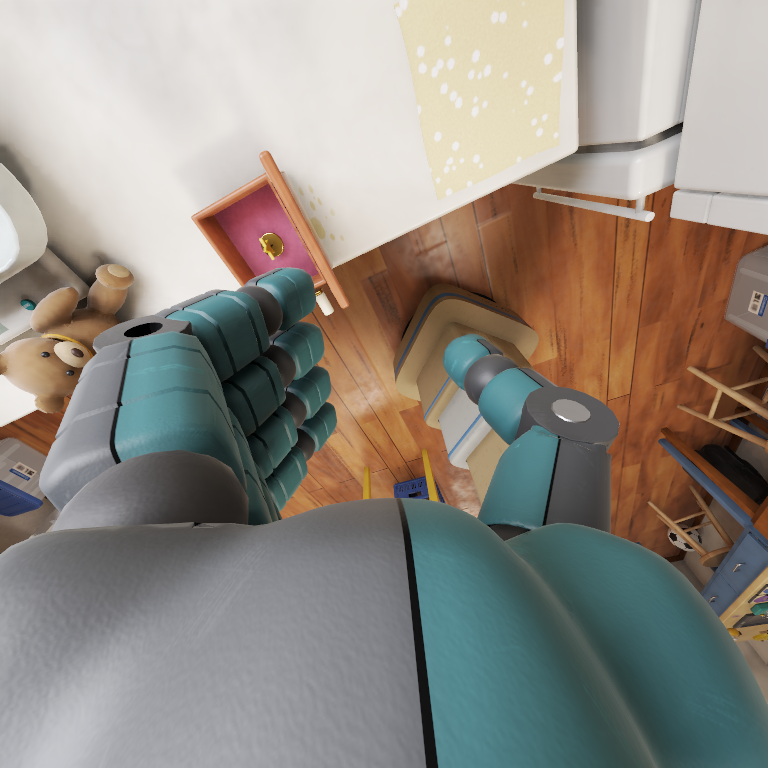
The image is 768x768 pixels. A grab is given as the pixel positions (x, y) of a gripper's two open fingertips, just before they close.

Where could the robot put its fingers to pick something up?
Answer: [[97, 243], [142, 299]]

